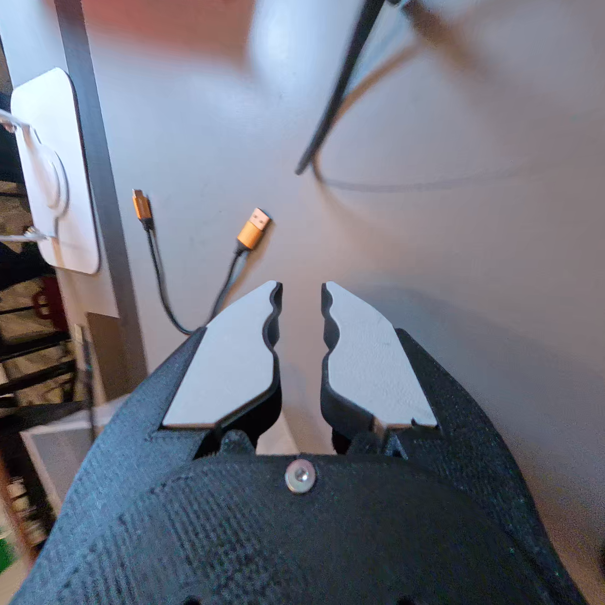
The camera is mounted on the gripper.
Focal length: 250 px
Could you estimate how far the surface at (279,113) is from the camera in inches? A rough figure will do.
7
In three-dimensional space, how far apart are the surface at (279,113) and the surface at (113,420) in inches? A rough figure will do.
8
Tell me which of the surface at (344,291) and the surface at (419,479) sits nearer to the lens.
surface at (419,479)
How far from the camera would you say the surface at (483,243) is in inches? A rough figure will do.
5
Is the surface at (225,555) nearer to the point the photo was taken from than the surface at (176,425)?
Yes.
Kindly provide the distance between the surface at (176,425) and the surface at (419,479). Report lengths in inches. A rough figure will do.
2
